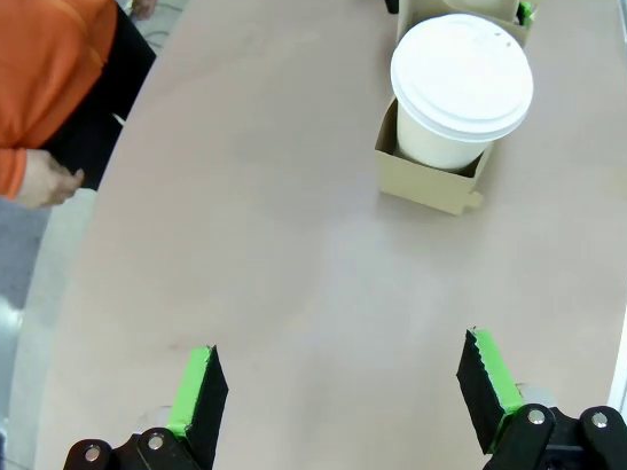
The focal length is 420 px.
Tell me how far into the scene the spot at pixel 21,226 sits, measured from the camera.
1593 millimeters.

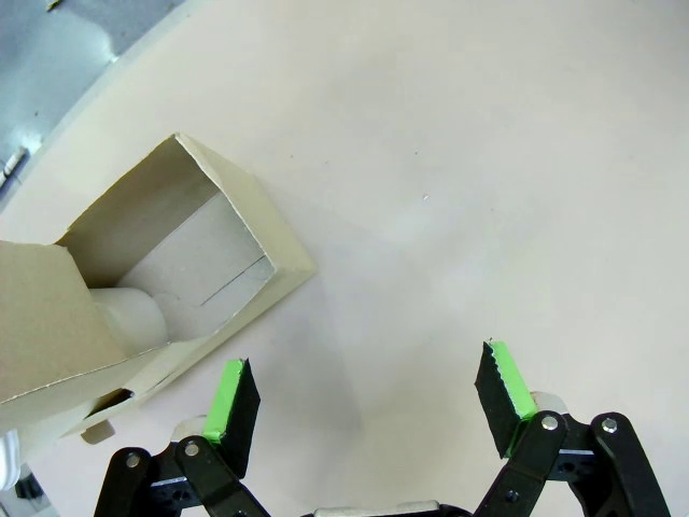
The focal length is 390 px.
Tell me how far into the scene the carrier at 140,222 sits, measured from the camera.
215 millimeters.

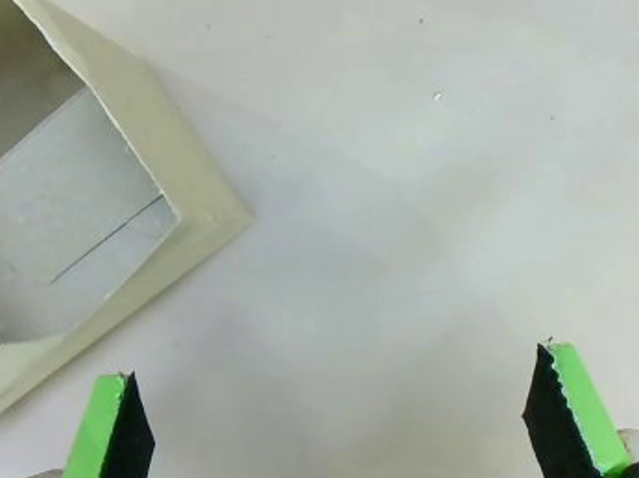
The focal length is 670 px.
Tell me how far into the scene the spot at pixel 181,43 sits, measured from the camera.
247 millimeters.

